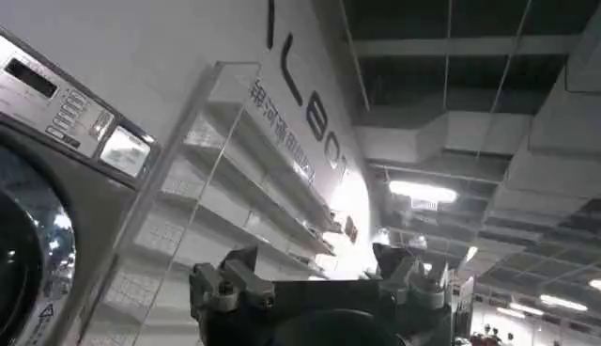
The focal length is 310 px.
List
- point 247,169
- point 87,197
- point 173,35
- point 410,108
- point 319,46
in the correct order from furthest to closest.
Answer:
point 410,108 → point 319,46 → point 247,169 → point 173,35 → point 87,197

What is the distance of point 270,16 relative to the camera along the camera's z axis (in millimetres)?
2663

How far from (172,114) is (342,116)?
10.548ft

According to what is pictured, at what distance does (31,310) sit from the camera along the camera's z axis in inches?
23.65

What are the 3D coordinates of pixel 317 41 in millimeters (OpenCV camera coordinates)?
(156, -1573, 3561)

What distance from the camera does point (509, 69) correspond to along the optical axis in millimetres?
4290

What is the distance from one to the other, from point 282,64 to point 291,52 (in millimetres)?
222

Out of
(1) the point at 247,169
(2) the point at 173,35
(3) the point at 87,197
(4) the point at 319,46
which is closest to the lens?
(3) the point at 87,197

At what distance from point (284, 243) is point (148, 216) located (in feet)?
6.72

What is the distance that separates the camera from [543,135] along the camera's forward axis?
441.1 centimetres

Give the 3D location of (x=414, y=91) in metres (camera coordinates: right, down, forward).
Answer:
(1.890, -1.495, 5.311)

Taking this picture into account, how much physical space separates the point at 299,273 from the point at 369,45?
10.257ft

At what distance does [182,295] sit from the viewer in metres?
2.37

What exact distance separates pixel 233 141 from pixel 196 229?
28.50 inches

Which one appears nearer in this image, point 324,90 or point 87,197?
point 87,197

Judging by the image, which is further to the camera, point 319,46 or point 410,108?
point 410,108

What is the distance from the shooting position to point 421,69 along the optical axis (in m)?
4.91

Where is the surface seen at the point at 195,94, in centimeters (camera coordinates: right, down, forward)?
(-72.4, -56.4, 207.1)

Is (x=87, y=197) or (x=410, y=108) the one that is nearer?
(x=87, y=197)

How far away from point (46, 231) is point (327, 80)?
148.90 inches

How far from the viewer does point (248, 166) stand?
2.70 meters

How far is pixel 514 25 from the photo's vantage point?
11.205 ft

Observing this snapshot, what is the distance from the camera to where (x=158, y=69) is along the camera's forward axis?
178.0 cm
